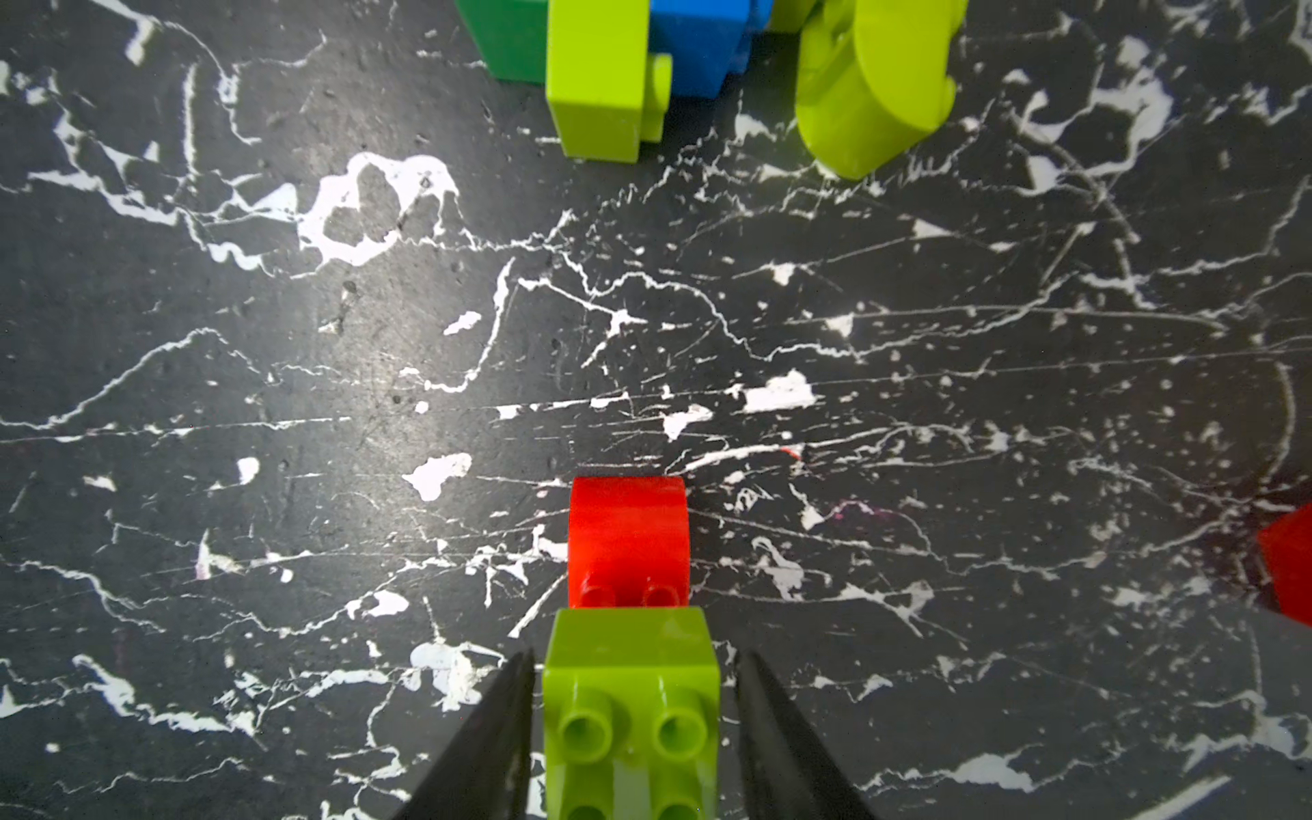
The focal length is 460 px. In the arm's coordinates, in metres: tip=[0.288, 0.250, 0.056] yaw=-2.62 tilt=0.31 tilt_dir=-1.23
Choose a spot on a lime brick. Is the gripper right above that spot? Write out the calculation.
Lime brick: pixel (631, 682)
Where the gripper would land: (640, 678)
Gap right in the picture: about -0.002 m
Gap up in the picture: about 0.010 m
Picture right, in the arm's axes = (cos(yaw), sin(yaw)) = (cos(-2.62), sin(-2.62)) = (-0.867, -0.498)
Picture up, in the arm's axes = (-sin(yaw), cos(yaw)) = (0.498, -0.867)
Move = gap right * picture right + gap up * picture up = -0.002 * (-0.867, -0.498) + 0.010 * (0.498, -0.867) = (0.007, -0.008) m
New position = tip + move = (0.288, 0.250) + (0.007, -0.008) = (0.295, 0.242) m
Length of the move = sqrt(0.007^2 + (-0.008)^2) = 0.011 m
Lined up (within 0.02 m)? 0.011 < 0.02, so yes
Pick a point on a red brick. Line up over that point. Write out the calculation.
Red brick: pixel (628, 541)
Where the gripper would land: (640, 678)
Gap right in the picture: about -0.002 m
Gap up in the picture: about 0.019 m
Picture right, in the arm's axes = (cos(yaw), sin(yaw)) = (cos(-2.62), sin(-2.62)) = (-0.867, -0.498)
Picture up, in the arm's axes = (-sin(yaw), cos(yaw)) = (0.498, -0.867)
Move = gap right * picture right + gap up * picture up = -0.002 * (-0.867, -0.498) + 0.019 * (0.498, -0.867) = (0.011, -0.015) m
New position = tip + move = (0.288, 0.250) + (0.011, -0.015) = (0.299, 0.235) m
Length of the move = sqrt(0.011^2 + (-0.015)^2) = 0.019 m
Lined up already (within 0.02 m)? 0.019 < 0.02, so yes
